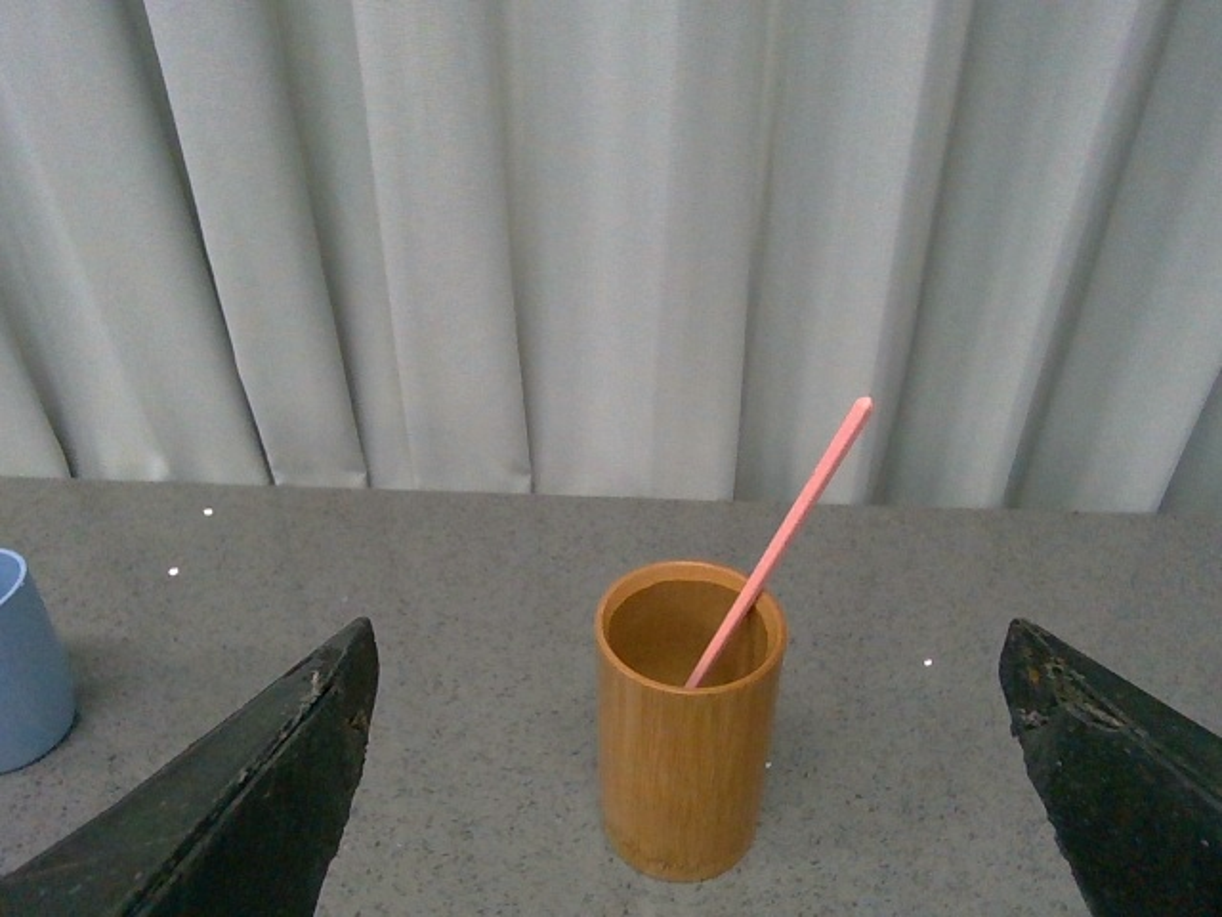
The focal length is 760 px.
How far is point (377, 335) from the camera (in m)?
0.59
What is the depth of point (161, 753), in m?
0.42
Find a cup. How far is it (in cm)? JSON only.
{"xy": [31, 660], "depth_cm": 39.7}
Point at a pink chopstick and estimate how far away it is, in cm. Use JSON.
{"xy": [795, 526], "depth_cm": 32.3}
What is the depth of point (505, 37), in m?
0.48
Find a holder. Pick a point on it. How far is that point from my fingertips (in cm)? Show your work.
Where the fingertips would meet: at (671, 638), depth ≈ 10.0 cm
Holder: at (688, 747), depth ≈ 30.6 cm
Forward = object depth − fingertip depth = 30.6 − 10.0 = 20.6 cm
Right of the fingertips ≈ 2.3 cm
Down from the fingertips ≈ 9.1 cm
Straight-line distance = √(forward² + right² + down²) = √(20.6² + 2.3² + 9.1²) = 22.6 cm
